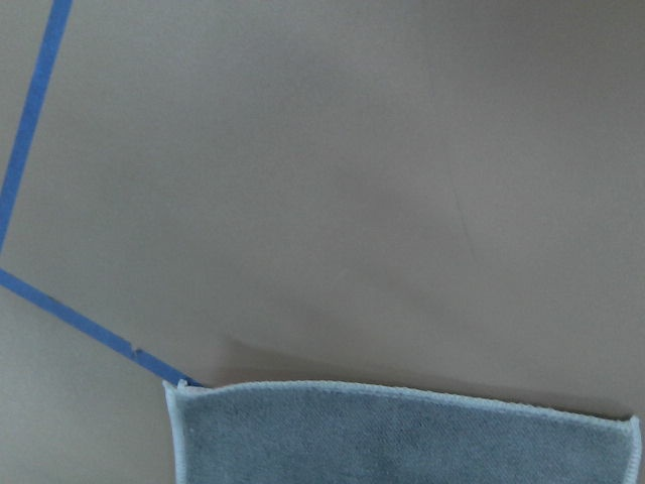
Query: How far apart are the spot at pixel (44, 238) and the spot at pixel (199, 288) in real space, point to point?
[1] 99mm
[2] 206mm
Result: [1] 99mm
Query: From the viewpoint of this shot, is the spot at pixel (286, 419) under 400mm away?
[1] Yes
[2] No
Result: [1] Yes
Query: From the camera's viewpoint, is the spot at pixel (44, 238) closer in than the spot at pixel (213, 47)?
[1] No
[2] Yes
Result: [1] No
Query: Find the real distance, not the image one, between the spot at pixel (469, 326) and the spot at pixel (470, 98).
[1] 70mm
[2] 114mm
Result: [2] 114mm
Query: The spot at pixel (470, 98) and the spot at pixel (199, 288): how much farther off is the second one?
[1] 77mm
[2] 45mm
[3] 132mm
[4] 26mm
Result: [2] 45mm
